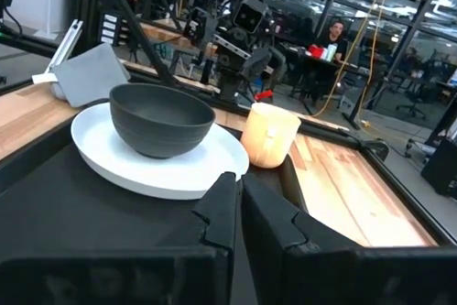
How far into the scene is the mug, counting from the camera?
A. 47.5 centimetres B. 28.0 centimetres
A.
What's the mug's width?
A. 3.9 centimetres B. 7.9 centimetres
B.
